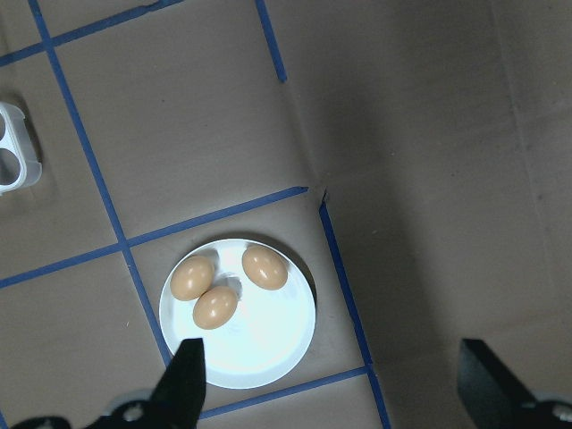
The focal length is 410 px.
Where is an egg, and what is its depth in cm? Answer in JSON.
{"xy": [263, 264], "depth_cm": 45.4}
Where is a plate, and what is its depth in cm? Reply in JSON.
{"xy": [255, 349], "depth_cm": 50.5}
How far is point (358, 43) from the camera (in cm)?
45.0
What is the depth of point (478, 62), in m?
0.449
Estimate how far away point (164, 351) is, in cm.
51.3
